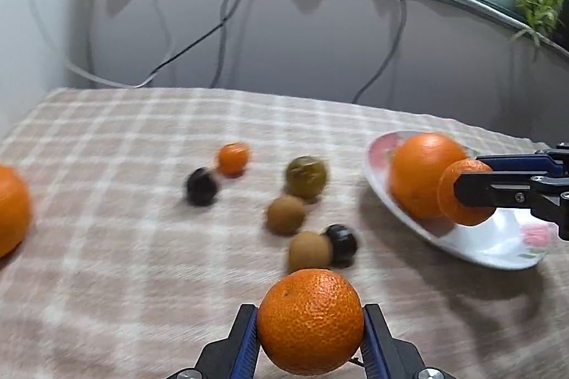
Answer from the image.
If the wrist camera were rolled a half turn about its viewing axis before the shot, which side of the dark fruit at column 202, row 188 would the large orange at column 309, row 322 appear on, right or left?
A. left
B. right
A
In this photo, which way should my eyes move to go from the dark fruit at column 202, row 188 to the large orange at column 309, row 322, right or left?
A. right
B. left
A
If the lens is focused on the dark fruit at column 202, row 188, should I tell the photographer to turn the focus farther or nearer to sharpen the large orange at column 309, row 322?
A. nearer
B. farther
A
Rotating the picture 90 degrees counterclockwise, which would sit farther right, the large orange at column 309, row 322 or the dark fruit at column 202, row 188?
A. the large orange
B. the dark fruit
A
